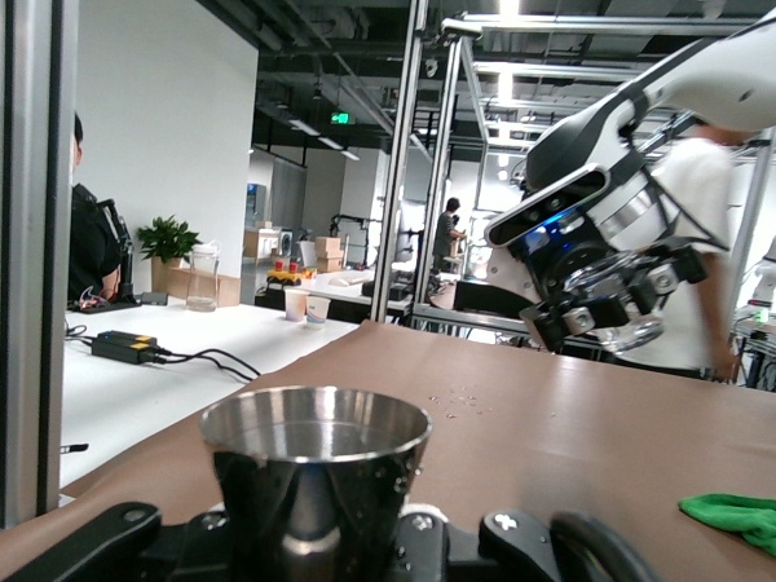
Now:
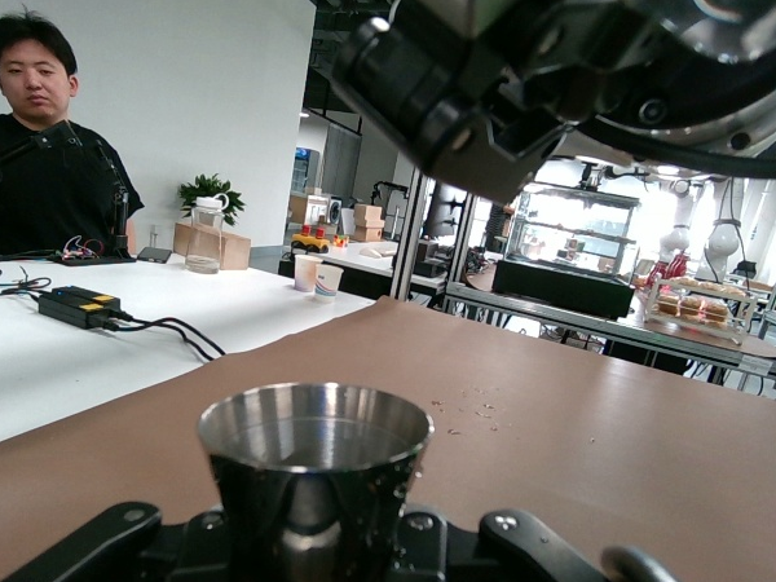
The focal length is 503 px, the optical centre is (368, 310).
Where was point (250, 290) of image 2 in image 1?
[250, 323]
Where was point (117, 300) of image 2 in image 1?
[154, 339]
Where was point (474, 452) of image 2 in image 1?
[469, 427]
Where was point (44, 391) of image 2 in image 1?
[138, 411]
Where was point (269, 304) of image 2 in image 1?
[271, 334]
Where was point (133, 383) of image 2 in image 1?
[200, 401]
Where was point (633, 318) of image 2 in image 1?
hidden
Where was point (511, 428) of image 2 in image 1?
[492, 411]
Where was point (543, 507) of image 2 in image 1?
[525, 457]
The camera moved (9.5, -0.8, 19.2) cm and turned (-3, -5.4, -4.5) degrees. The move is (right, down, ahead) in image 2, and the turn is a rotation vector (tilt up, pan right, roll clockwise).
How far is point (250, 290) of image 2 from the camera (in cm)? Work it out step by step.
In image 1: (250, 323)
Lens distortion: small
Corrected for the turn = (250, 323) rotated by (3, 5.4, 4.5) degrees = (299, 289)
Shift in x = 299 - 250 = 49 px
Pixels from centre = 299 - 368 = -69 px
Depth = (focal length * move right - pixels from centre * move ahead) / shift = (503 * 9.5 - (-69) * 19.2) / 49 = (4778.5 - (-1324.8)) / 49 = 6103.3 / 49 = 124.6 cm
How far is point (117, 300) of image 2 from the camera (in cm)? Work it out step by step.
In image 1: (154, 339)
Lens distortion: small
Corrected for the turn = (154, 339) rotated by (3, 5.4, 4.5) degrees = (208, 298)
Shift in x = 208 - 117 = 91 px
Pixels from centre = 208 - 368 = -160 px
Depth = (focal length * move right - pixels from centre * move ahead) / shift = (503 * 9.5 - (-160) * 19.2) / 91 = (4778.5 - (-3072)) / 91 = 7850.5 / 91 = 86.3 cm
